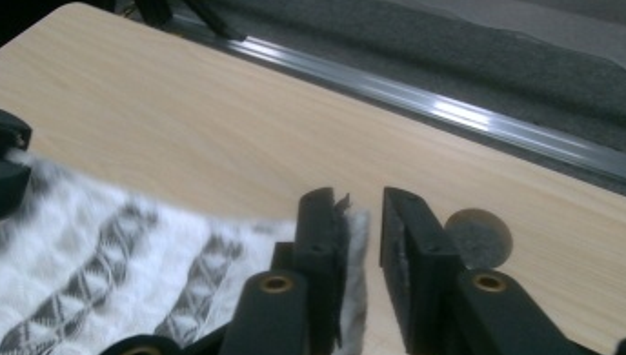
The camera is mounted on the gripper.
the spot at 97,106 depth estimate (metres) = 0.40
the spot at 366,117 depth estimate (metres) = 0.36
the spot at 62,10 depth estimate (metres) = 0.50
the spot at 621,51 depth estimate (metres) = 1.21
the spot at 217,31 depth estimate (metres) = 1.39
